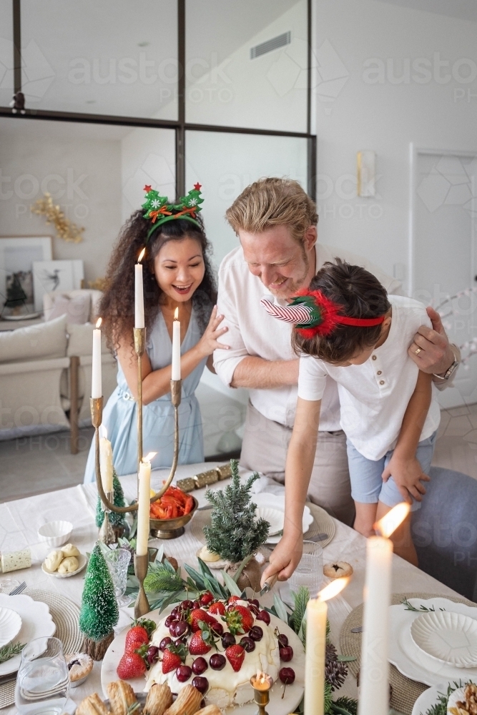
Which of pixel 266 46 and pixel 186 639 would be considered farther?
pixel 266 46

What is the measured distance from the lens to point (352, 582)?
1.19m

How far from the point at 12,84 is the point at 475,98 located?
9.80ft

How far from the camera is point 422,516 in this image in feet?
5.24

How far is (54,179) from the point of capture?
2.77 metres

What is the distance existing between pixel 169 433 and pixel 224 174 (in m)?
1.69

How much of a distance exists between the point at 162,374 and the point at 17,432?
131 cm

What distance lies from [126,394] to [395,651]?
1340 mm

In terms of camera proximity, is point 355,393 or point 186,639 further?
point 355,393

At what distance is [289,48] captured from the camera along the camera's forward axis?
3.53 m

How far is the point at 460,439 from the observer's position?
3.98m

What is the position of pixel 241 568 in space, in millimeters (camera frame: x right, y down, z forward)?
(5, 367, 1078)

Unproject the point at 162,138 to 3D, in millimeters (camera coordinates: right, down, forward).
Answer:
(-375, -1083, 3061)

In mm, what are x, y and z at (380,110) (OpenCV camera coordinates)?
(893, -1550, 3885)

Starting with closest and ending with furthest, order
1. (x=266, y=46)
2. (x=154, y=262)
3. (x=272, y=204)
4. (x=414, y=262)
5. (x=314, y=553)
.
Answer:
(x=314, y=553) < (x=272, y=204) < (x=154, y=262) < (x=266, y=46) < (x=414, y=262)

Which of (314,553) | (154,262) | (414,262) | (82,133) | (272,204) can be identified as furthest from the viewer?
(414,262)

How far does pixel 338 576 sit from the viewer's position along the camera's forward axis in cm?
115

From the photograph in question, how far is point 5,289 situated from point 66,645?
2008mm

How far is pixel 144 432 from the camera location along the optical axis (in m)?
2.06

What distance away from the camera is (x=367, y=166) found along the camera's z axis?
3.85 metres

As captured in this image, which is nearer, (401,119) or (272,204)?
(272,204)

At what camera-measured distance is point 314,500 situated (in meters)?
1.84

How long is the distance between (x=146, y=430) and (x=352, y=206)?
2.40 metres
